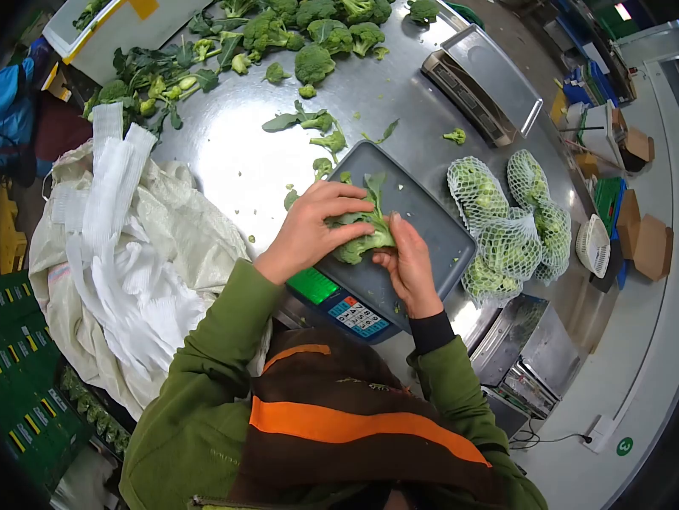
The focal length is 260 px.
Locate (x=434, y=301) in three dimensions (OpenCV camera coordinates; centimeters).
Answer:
(13.4, 6.7, 35.1)

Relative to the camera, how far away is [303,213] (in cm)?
30.1

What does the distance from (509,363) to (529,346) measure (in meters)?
0.072

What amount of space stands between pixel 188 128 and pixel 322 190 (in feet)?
1.453

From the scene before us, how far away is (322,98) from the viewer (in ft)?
1.815

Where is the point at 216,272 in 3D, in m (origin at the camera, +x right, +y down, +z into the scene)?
(-0.231, 0.033, 0.451)

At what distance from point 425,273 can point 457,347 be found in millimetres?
122

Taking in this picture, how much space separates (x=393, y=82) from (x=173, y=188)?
596 millimetres

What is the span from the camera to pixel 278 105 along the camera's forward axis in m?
0.536

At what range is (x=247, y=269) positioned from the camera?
322 millimetres

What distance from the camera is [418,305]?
358 mm

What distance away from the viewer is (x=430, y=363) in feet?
1.101

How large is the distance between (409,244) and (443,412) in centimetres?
26.5

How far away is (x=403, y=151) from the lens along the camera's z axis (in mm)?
593

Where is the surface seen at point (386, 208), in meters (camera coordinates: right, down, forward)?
(0.087, -0.088, 0.479)

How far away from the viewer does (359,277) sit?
475mm

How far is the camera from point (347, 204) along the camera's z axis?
31.6cm

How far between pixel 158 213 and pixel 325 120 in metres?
0.398
